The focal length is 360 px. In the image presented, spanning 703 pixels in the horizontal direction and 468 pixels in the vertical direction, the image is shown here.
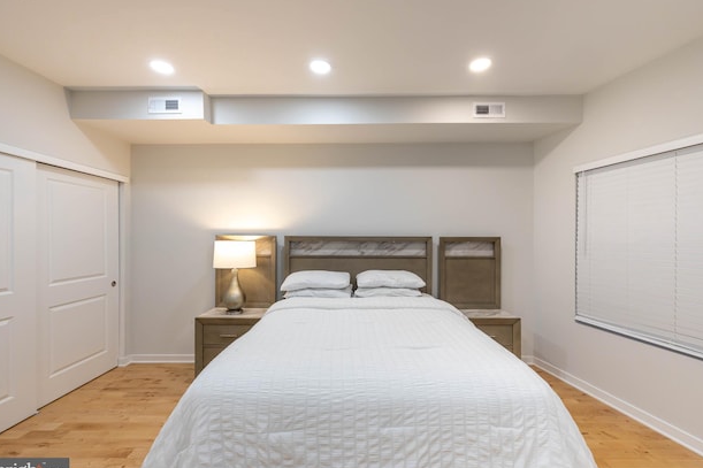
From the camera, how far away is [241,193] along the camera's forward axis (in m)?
3.60

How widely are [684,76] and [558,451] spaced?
232 centimetres

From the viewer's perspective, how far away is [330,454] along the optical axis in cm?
135

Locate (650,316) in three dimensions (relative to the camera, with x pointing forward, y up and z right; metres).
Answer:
(2.36, -0.56, 2.01)

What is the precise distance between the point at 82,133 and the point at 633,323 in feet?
14.8

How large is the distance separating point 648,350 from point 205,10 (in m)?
3.39

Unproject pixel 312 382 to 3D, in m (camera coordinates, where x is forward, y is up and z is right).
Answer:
(1.45, -0.61, -0.16)

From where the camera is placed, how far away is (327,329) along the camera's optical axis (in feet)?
7.07

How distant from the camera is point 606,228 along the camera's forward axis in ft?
8.87

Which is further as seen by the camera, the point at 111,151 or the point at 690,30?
the point at 111,151

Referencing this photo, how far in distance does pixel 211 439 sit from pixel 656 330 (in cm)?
272

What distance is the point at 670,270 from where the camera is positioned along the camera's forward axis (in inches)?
87.6

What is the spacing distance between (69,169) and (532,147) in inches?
162

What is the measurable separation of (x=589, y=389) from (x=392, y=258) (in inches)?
75.7

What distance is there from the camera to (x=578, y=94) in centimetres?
291

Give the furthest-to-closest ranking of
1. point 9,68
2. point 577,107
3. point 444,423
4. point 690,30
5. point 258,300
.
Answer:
1. point 258,300
2. point 577,107
3. point 9,68
4. point 690,30
5. point 444,423

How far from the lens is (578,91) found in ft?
9.30

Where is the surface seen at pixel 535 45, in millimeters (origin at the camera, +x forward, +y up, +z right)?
(2151, 1136, 1112)

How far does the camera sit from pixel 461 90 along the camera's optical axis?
2.81 meters

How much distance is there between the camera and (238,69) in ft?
8.25

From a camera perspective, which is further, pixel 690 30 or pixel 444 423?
pixel 690 30

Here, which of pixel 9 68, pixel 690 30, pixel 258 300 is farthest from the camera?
pixel 258 300

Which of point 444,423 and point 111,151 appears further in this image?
point 111,151
